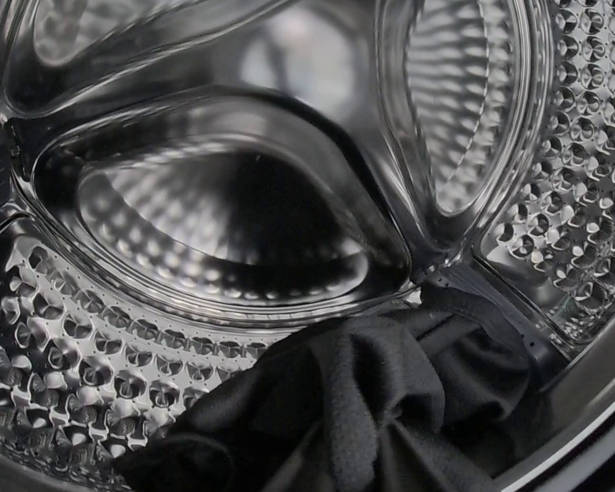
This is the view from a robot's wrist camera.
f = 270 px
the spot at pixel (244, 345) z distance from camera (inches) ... 10.3
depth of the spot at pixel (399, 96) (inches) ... 7.4
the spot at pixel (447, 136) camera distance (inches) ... 8.8
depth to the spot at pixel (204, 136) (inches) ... 7.6
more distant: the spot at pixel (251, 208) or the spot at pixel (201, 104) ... spot at pixel (251, 208)
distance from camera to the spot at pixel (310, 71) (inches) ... 6.8
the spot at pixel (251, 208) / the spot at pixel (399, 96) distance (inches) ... 5.9
